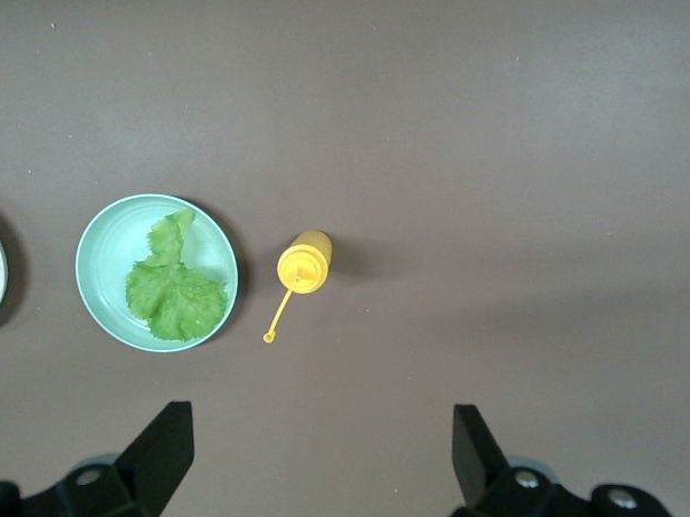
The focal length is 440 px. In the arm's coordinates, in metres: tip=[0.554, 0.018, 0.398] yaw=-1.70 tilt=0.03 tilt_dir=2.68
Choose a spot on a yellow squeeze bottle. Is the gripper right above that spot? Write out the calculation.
Yellow squeeze bottle: pixel (303, 263)
Going straight down, the gripper lands at: (347, 256)
Error right in the image ≈ -0.038 m
Error up in the image ≈ 0.015 m
Image right, in the arm's axes = (cos(yaw), sin(yaw)) = (cos(-1.70), sin(-1.70)) = (-0.129, -0.992)
Image up, in the arm's axes = (-sin(yaw), cos(yaw)) = (0.992, -0.129)
Move = error right × image right + error up × image up = -0.038 × (-0.129, -0.992) + 0.015 × (0.992, -0.129) = (0.020, 0.036) m
New position = tip + move = (0.554, 0.018) + (0.020, 0.036) = (0.574, 0.054) m
Length of the move = √(0.020² + 0.036²) = 0.041 m
Lined up (within 0.02 m)? 0.041 ≥ 0.02, so no
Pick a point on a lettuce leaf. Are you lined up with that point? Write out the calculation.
Lettuce leaf: pixel (182, 303)
Going straight down, the gripper lands at: (347, 256)
Error right in the image ≈ -0.209 m
Error up in the image ≈ -0.055 m
Image right, in the arm's axes = (cos(yaw), sin(yaw)) = (cos(-1.70), sin(-1.70)) = (-0.129, -0.992)
Image up, in the arm's axes = (-sin(yaw), cos(yaw)) = (0.992, -0.129)
Move = error right × image right + error up × image up = -0.209 × (-0.129, -0.992) + (-0.055) × (0.992, -0.129) = (-0.028, 0.214) m
New position = tip + move = (0.554, 0.018) + (-0.028, 0.214) = (0.526, 0.232) m
Length of the move = √((-0.028)² + 0.214²) = 0.216 m
Lined up (within 0.02 m)? 0.216 ≥ 0.02, so no
